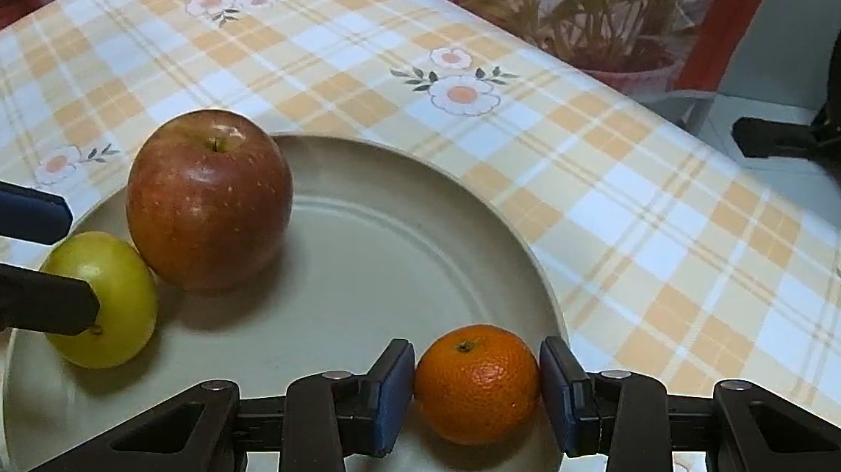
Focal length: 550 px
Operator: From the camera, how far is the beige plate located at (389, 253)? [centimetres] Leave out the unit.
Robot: 21.3
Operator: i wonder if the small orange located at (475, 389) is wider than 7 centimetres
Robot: no
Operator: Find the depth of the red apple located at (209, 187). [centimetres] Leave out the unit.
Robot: 15.9
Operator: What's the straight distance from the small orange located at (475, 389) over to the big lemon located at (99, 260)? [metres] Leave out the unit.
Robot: 0.126
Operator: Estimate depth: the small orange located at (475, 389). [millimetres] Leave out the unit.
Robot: 133
